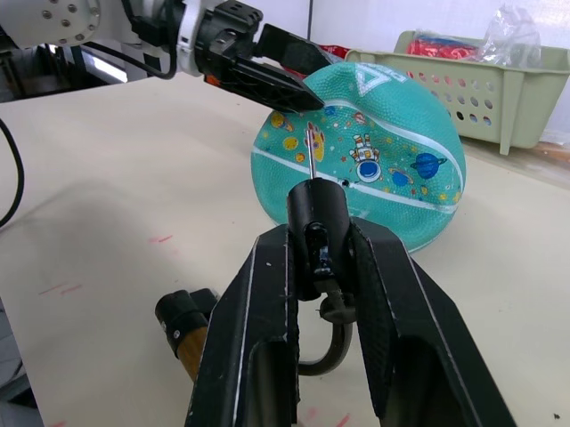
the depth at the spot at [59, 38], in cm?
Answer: roughly 25.3 centimeters
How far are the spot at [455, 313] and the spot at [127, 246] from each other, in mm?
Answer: roughly 317 millimeters
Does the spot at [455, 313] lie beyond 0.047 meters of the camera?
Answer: yes
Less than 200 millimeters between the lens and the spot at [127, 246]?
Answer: no
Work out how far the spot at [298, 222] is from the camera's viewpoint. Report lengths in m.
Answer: roughly 0.088 meters
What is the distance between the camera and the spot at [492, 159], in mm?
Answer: roughly 482 millimeters
